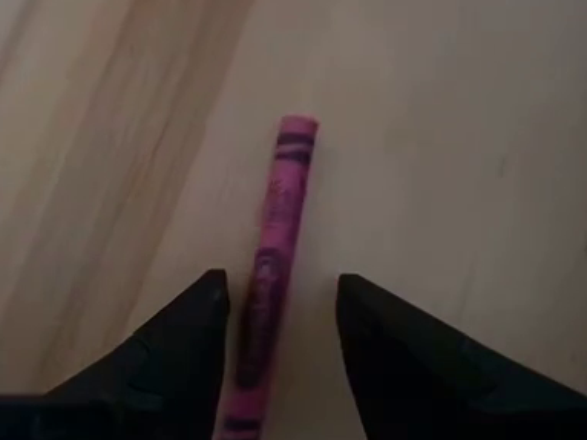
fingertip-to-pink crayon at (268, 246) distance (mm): 13
